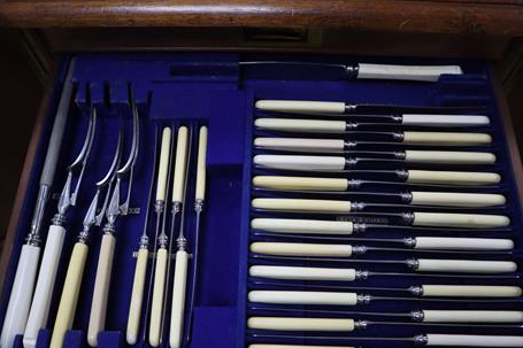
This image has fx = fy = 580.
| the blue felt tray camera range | 22.3 inches. |
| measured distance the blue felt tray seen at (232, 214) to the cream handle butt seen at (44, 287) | 7.2 inches. |
